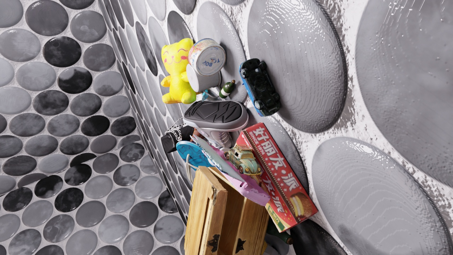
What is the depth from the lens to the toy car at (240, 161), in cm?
71.6
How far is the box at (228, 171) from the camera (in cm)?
74.7
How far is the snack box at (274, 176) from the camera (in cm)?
75.4
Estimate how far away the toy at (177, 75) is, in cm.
98.4
